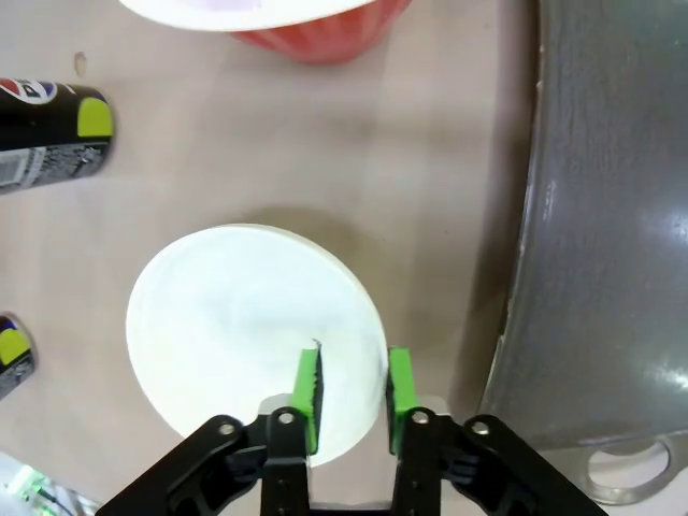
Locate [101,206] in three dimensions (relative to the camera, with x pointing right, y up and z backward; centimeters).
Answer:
(-13.7, 3.3, -18.4)

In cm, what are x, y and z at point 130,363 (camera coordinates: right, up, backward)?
(-13.6, -6.0, -21.1)

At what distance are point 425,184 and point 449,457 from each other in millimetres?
119

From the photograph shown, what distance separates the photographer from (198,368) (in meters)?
0.179

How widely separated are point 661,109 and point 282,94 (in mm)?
200

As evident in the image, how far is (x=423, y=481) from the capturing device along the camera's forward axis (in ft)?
0.264

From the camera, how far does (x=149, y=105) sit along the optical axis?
0.168 metres

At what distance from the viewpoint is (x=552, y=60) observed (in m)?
0.149

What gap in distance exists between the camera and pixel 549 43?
0.147 m

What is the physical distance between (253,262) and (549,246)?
0.139 meters

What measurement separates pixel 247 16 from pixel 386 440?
0.216 metres

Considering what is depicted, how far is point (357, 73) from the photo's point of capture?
161 mm

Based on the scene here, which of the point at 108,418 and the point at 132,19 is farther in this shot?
the point at 108,418

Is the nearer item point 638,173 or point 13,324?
point 638,173

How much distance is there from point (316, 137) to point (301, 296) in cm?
7.2

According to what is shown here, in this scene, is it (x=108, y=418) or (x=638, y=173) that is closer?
(x=638, y=173)

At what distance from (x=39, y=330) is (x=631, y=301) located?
1.250 feet

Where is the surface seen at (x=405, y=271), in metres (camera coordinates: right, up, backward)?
(0.027, -0.002, -0.185)

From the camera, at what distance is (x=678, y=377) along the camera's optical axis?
192mm

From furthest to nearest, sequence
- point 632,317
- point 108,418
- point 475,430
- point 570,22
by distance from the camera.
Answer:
point 108,418, point 632,317, point 570,22, point 475,430

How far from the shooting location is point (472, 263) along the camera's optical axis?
182mm

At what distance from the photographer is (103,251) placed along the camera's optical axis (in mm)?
191

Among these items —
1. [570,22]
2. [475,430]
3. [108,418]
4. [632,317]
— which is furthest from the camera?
[108,418]
